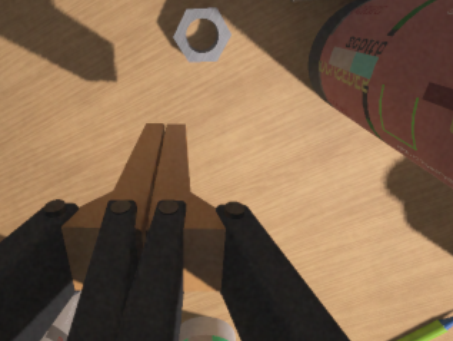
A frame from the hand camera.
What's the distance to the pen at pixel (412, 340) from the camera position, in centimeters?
29.2 centimeters
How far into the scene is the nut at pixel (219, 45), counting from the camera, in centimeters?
13.7 centimeters
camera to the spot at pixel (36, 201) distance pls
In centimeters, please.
18.8 centimeters
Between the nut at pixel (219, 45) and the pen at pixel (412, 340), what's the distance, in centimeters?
30.2 centimeters
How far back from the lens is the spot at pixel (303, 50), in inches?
6.2 inches
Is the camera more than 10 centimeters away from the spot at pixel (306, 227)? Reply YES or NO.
YES
